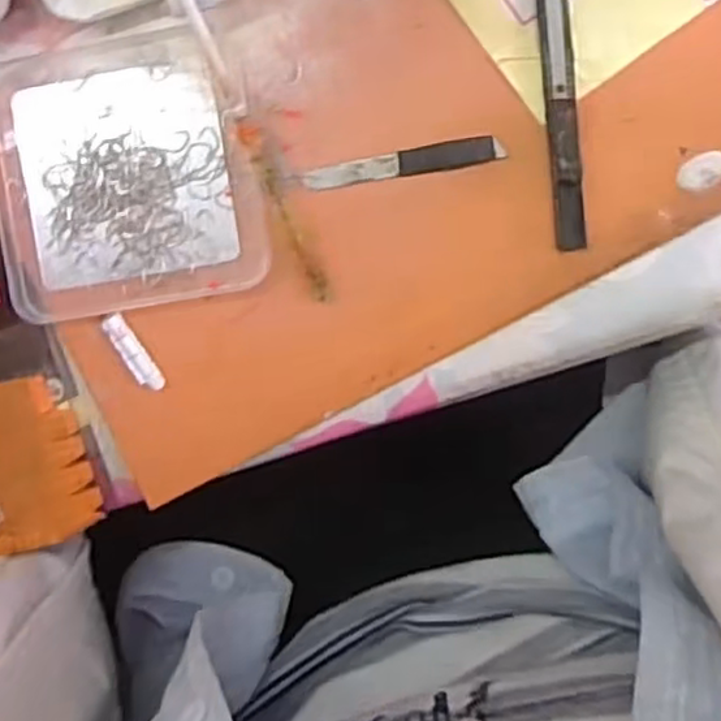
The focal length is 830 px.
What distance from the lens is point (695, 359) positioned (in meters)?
0.372

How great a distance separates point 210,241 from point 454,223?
0.098 metres

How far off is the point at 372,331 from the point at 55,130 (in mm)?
153

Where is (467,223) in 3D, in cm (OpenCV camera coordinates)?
(4.2, -5.5, 32.8)

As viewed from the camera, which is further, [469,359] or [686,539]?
[469,359]

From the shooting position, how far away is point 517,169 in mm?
322

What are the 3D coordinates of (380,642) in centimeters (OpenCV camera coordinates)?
(0.8, 11.6, 38.0)

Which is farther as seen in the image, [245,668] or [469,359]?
[245,668]

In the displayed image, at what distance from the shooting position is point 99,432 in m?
0.351

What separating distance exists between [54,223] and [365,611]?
222 mm

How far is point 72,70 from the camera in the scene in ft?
1.049

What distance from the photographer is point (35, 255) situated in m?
0.335

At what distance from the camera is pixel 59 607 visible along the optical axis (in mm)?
356

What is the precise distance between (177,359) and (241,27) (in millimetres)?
137

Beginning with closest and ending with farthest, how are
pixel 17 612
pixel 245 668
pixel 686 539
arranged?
pixel 686 539
pixel 17 612
pixel 245 668

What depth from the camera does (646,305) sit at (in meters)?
0.331

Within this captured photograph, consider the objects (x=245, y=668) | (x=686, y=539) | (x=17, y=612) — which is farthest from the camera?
(x=245, y=668)

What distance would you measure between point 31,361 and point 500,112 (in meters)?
0.218

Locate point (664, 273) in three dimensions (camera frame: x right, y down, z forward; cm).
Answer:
(11.7, -3.5, 32.7)

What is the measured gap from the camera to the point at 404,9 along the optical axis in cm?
31.3

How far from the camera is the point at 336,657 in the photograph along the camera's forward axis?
0.385m

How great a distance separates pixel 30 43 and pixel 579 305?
248 millimetres

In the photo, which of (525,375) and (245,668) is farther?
(245,668)
